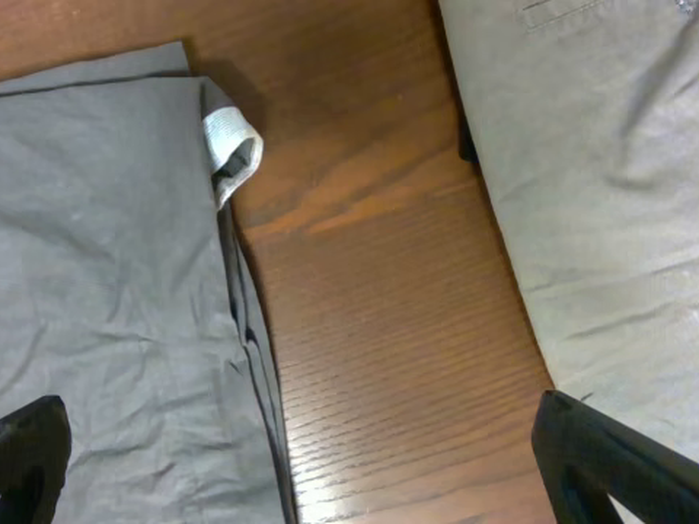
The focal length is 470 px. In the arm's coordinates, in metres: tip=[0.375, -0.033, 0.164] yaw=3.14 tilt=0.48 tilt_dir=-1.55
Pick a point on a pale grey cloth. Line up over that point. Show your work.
Pale grey cloth: pixel (613, 86)
Spot straight below the gripper: (302, 336)
Error right in the image: about 0.151 m
Error up in the image: about 0.126 m
Image right, in the arm's axes = (cos(yaw), sin(yaw)) = (cos(3.14), sin(3.14)) = (-1.000, 0.002)
Image up, in the arm's axes = (-sin(yaw), cos(yaw)) = (-0.002, -1.000)
Move = error right * image right + error up * image up = 0.151 * (-1.000, 0.002) + 0.126 * (-0.002, -1.000) = (-0.151, -0.126) m
Goal = tip + move = (0.375, -0.033) + (-0.151, -0.126) = (0.224, -0.159) m
Distance to move = sqrt((-0.151)^2 + (-0.126)^2) = 0.197 m
Lined up to begin with (within 0.02 m)? 0.197 >= 0.02, so no
